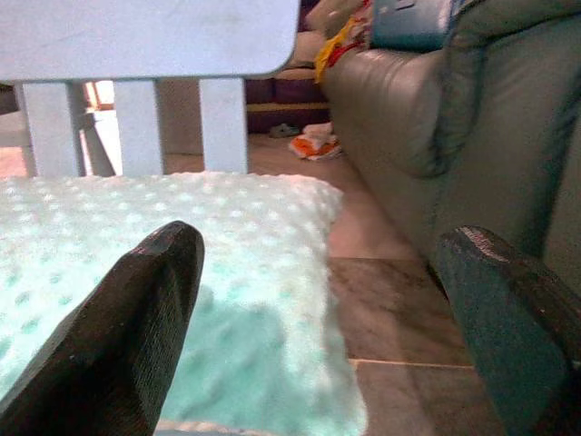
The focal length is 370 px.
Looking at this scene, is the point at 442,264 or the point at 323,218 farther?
the point at 323,218

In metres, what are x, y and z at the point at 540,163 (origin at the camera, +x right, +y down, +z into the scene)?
(0.298, -0.061, 0.444)

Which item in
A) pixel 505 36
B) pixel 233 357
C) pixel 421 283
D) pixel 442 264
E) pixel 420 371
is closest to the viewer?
pixel 442 264

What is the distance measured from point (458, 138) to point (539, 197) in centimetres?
18.0

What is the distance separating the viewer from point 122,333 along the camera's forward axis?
0.060 m

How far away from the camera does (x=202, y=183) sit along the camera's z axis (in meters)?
0.332

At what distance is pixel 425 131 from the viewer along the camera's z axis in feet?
2.122

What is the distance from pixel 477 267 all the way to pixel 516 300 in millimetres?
14

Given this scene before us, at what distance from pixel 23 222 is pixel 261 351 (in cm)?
20.0

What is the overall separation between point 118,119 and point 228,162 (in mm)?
126

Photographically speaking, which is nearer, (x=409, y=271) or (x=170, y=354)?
(x=170, y=354)

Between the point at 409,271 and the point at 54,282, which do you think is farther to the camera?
the point at 409,271

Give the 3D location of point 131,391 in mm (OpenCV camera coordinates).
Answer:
(-27, 30, 63)

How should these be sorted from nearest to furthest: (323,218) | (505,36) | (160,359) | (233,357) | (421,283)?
(160,359), (233,357), (323,218), (505,36), (421,283)

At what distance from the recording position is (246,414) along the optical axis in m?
0.178

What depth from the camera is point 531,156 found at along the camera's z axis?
45.6 centimetres

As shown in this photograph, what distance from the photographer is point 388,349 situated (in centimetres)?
64.9

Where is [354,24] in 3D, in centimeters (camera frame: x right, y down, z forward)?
(21.6, -66.1, 128.9)

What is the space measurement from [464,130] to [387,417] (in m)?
0.454

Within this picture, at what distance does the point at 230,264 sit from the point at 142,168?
0.231 metres

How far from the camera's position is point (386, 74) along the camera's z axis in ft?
2.726

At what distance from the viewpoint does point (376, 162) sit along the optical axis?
915 mm

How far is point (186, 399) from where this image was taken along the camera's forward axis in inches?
7.16
